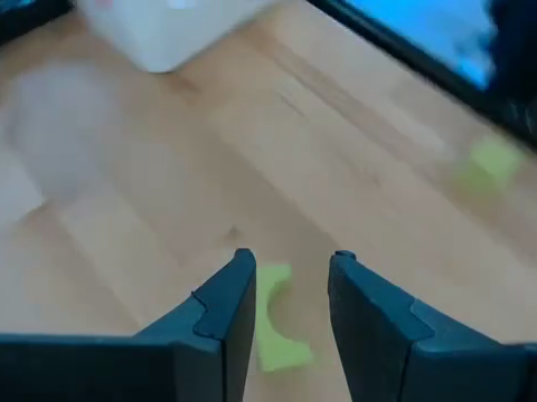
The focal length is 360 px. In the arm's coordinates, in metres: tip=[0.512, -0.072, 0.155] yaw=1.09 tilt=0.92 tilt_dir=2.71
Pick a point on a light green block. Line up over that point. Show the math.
Light green block: pixel (284, 353)
Spot straight below the gripper: (291, 357)
Error right in the picture ≈ -0.004 m
Error up in the picture ≈ 0.003 m
Picture right, in the arm's axes = (cos(yaw), sin(yaw)) = (cos(1.09), sin(1.09)) = (0.462, 0.887)
Picture up, in the arm's axes = (-sin(yaw), cos(yaw)) = (-0.887, 0.462)
Move = error right × picture right + error up × picture up = -0.004 × (0.462, 0.887) + 0.003 × (-0.887, 0.462) = (-0.005, -0.002) m
Goal = tip + move = (0.512, -0.072) + (-0.005, -0.002) = (0.507, -0.074) m
Distance to move = √((-0.005)² + (-0.002)²) = 0.005 m
Lined up before the move (within 0.02 m)? 0.005 < 0.02, so yes
